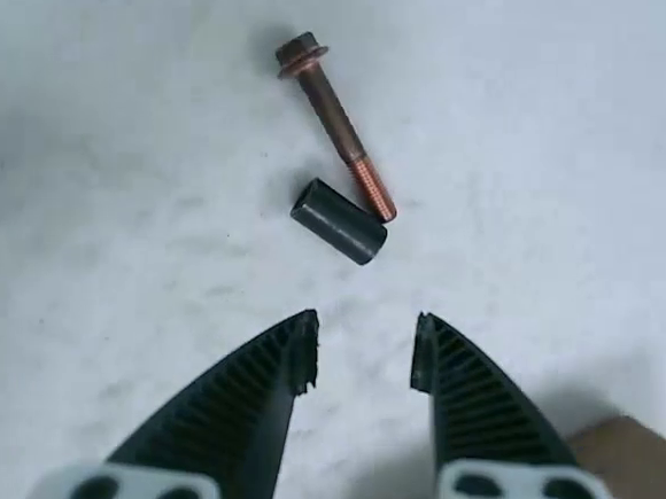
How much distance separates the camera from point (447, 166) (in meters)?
0.209

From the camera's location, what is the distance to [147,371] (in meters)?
0.195

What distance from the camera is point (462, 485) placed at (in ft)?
0.248

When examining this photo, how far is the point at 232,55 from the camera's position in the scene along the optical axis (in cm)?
18.6

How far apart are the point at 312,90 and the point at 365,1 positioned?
0.042 metres

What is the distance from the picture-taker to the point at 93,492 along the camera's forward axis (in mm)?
75

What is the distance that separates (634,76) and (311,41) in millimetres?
144

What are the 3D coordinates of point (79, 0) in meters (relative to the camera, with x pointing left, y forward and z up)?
(0.084, 0.174, 0.083)

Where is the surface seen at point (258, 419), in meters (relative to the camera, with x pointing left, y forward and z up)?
(0.013, 0.095, -0.031)

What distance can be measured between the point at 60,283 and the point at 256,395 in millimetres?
117

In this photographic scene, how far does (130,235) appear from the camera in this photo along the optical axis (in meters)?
0.187

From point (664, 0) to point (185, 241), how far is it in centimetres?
22.4

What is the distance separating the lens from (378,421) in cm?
22.0

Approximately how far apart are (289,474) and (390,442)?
4.4 cm

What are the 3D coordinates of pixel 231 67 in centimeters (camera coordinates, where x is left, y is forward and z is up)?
(3.6, 18.7, 6.5)

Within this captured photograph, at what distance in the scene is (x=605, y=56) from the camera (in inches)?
8.49

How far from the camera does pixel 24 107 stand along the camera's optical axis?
175mm

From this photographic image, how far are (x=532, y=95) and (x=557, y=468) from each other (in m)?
0.171
